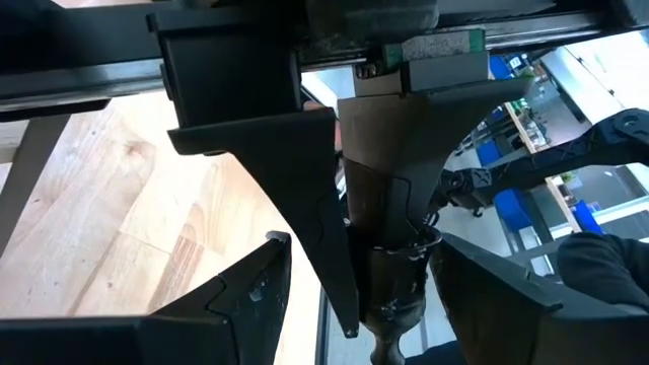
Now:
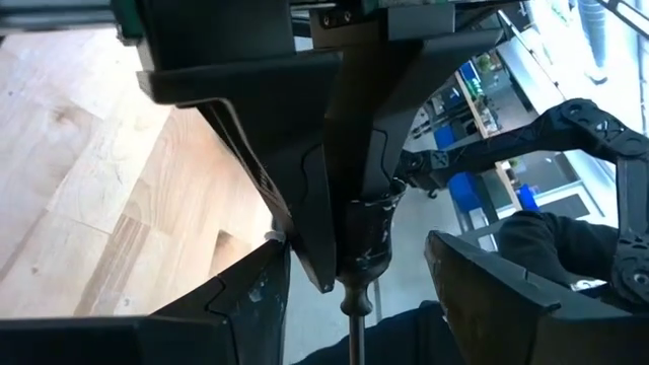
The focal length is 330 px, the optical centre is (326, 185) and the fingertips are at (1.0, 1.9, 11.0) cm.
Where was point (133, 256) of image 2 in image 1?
[189, 273]
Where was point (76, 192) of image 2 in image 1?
[143, 215]
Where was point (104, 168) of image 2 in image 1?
[166, 194]
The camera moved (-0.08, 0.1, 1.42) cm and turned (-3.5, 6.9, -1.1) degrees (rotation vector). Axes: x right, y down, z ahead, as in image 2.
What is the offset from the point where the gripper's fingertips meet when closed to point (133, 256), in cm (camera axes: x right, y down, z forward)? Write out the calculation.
Match in image 1: (189, 273)
Lens distortion: small
With the camera's turn undone = (189, 273) rotated by (3.5, -6.9, 1.1) degrees = (141, 253)
Parallax in x = 141 - 133 = 8 px, too small to triangulate
Estimated depth ≈ 27.1 cm
Right of the camera ≈ -16.1 cm
Down from the camera ≈ 5.8 cm
Offset = (right, down, depth) - fingertips = (-16.1, 5.8, 27.1) - (1.0, 1.9, 11.0) = (-17.1, 3.9, 16.1) cm
Between the fingers? no
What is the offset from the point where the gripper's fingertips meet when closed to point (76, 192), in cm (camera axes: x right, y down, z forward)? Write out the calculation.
Match in image 1: (143, 215)
Lens distortion: small, but the shift is too small to rely on once the turn is undone
Estimated depth ≈ 25.6 cm
Right of the camera ≈ -19.7 cm
Down from the camera ≈ 0.5 cm
Offset = (right, down, depth) - fingertips = (-19.7, 0.5, 25.6) - (1.0, 1.9, 11.0) = (-20.7, -1.4, 14.6) cm
Between the fingers? no
